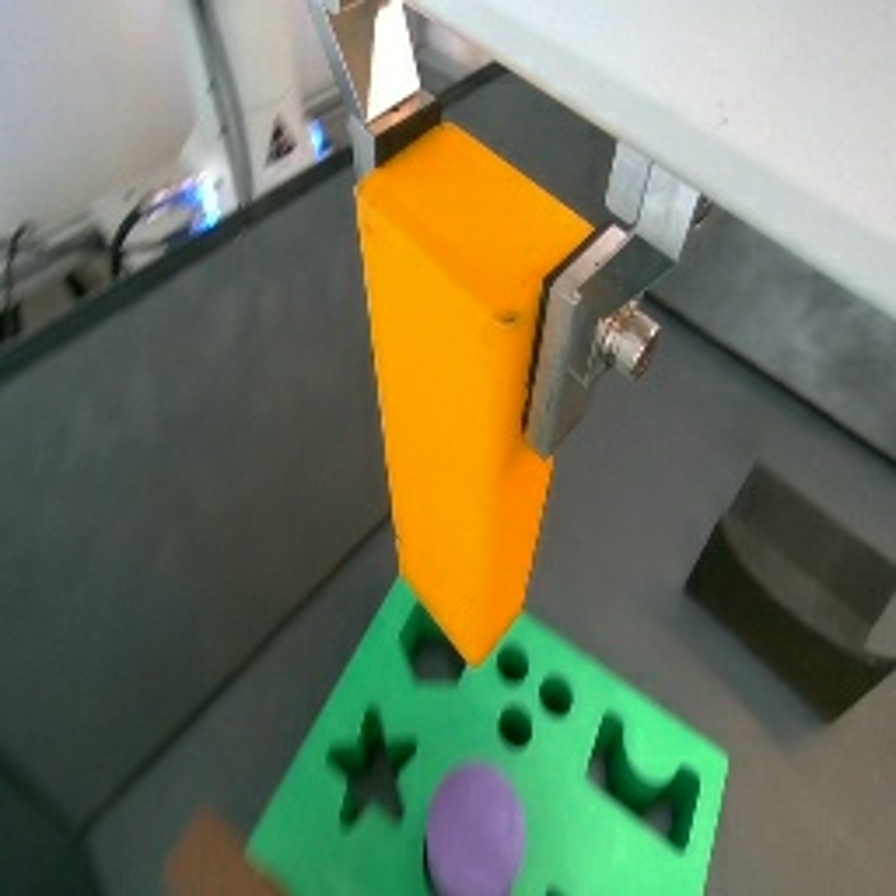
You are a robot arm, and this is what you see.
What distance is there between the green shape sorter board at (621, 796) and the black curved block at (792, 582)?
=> Estimated: 20.8 cm.
